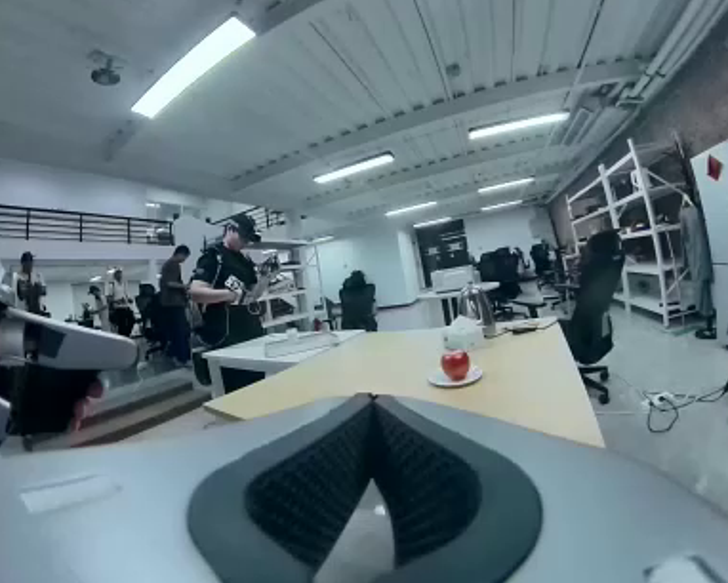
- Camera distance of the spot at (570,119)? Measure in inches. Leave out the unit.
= 114.8
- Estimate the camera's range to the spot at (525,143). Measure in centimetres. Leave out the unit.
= 395.6
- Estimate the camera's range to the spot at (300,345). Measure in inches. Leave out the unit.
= 55.4
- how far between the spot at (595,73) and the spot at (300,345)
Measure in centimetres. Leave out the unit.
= 376.3
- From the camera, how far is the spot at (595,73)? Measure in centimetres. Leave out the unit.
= 196.7
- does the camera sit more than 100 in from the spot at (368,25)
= no
